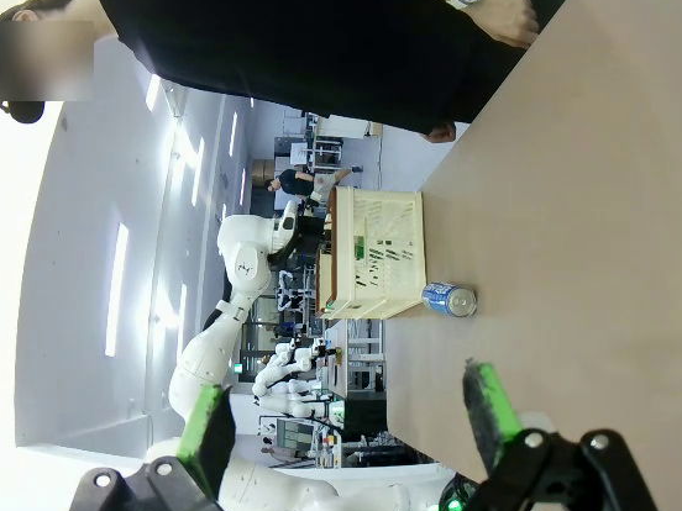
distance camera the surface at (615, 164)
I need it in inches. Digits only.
13.6
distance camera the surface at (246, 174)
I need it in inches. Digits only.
186.6
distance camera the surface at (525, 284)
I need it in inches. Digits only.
20.2
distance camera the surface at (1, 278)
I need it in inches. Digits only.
70.7
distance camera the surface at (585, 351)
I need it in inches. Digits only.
15.0
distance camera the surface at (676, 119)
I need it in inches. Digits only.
10.4
